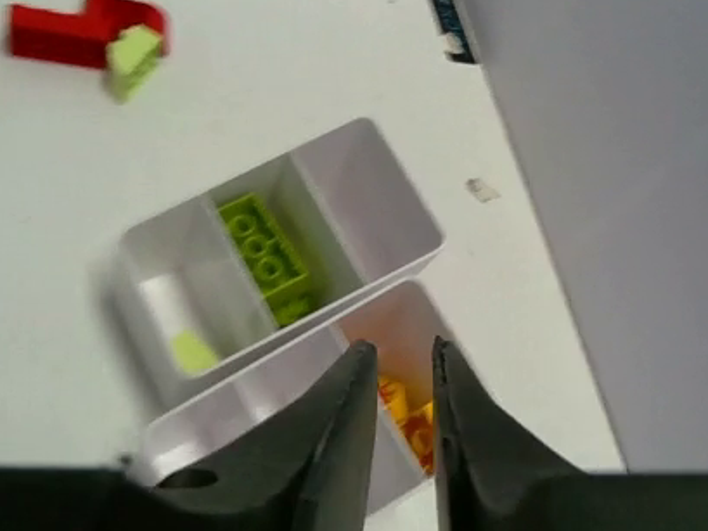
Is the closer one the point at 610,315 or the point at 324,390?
the point at 324,390

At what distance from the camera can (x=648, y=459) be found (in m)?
0.487

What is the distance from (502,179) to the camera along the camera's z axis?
0.616m

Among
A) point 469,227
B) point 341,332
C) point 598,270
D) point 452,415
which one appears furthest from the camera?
point 469,227

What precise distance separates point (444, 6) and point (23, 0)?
390mm

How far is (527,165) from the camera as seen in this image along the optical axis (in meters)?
0.623

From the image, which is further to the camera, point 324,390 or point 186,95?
point 186,95

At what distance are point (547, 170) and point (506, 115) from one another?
0.088 metres

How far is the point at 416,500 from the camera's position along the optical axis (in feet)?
1.446

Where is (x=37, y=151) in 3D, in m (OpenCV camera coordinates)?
(-0.207, -0.075, 0.473)

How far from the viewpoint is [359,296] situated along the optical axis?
1.222 feet

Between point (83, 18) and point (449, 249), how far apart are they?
0.315m

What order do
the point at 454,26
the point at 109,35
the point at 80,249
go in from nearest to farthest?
the point at 80,249, the point at 109,35, the point at 454,26

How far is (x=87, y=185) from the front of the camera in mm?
474

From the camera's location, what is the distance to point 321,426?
9.6 cm

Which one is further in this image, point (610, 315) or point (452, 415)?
point (610, 315)

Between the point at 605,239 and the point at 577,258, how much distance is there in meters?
0.036

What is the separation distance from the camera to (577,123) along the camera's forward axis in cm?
56.1

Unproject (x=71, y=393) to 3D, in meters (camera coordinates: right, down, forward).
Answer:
(-0.160, 0.074, 0.406)

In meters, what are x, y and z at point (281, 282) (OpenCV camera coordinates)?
(-0.041, 0.010, 0.398)

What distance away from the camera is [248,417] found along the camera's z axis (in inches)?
16.61

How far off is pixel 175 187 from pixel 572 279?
0.325 metres

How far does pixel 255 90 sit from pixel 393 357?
0.277m
